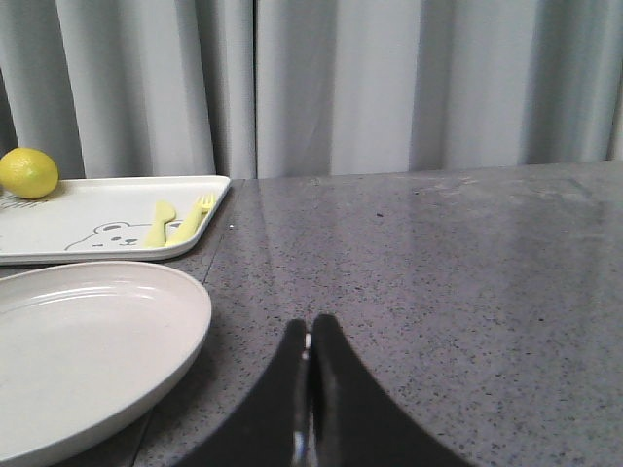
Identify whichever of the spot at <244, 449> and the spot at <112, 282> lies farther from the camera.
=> spot at <112, 282>
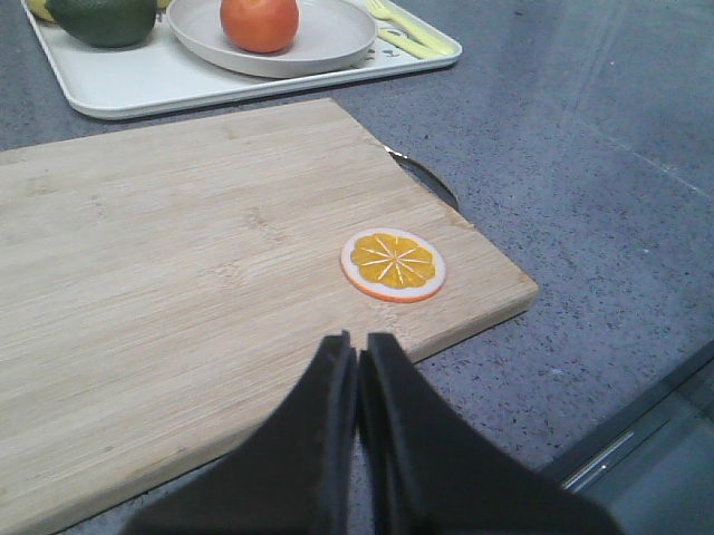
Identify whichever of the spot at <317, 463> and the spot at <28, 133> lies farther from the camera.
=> spot at <28, 133>
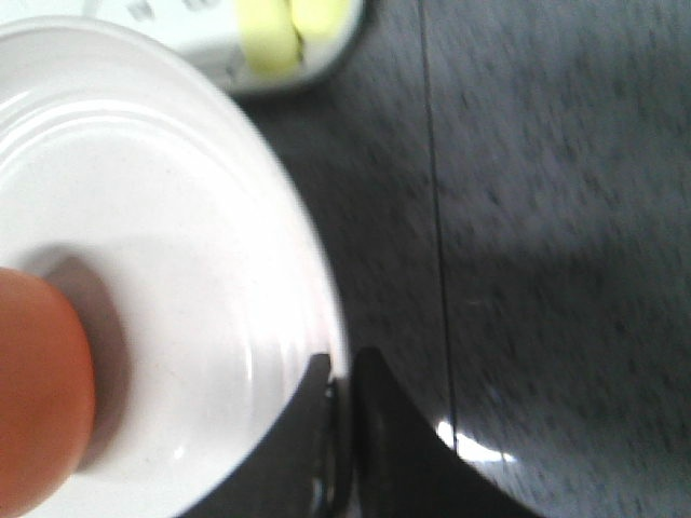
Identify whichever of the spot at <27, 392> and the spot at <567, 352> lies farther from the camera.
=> spot at <567, 352>
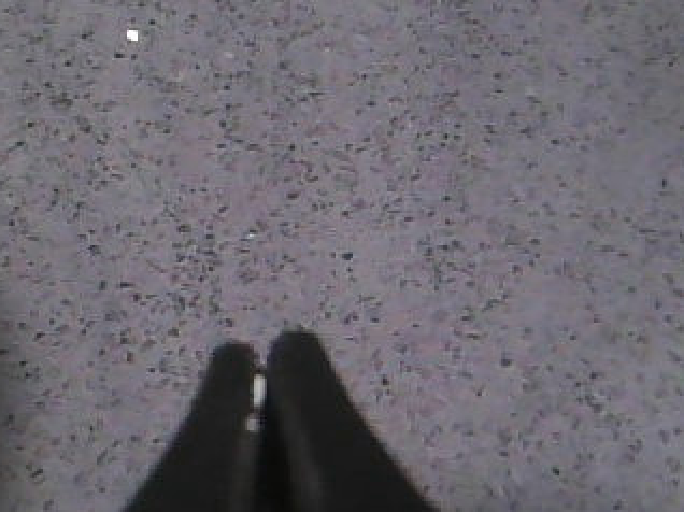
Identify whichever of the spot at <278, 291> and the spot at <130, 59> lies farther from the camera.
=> spot at <130, 59>
